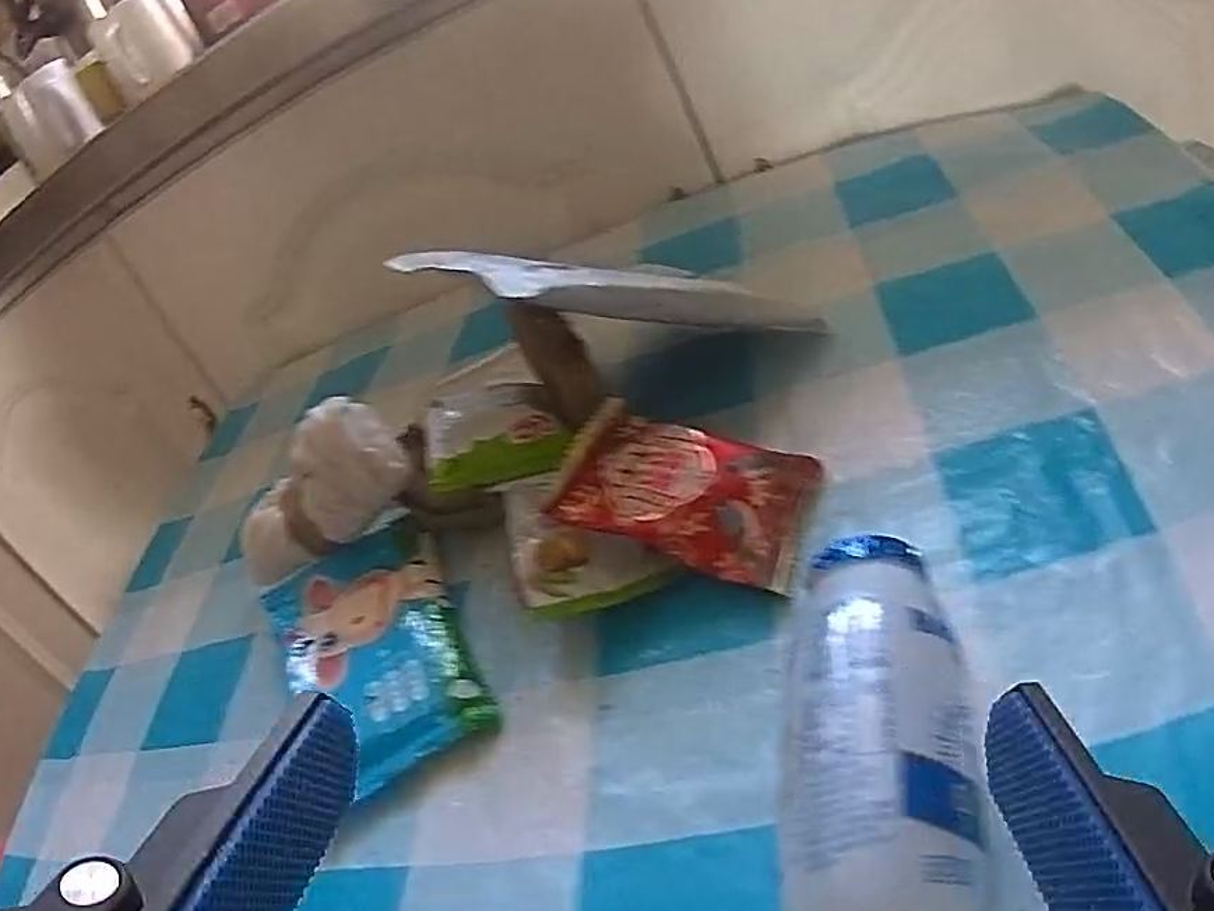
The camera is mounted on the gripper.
<question>Guess the length of the red wrapper at (715, 503).
(a) 0.156 meters
(b) 0.077 meters</question>
<answer>b</answer>
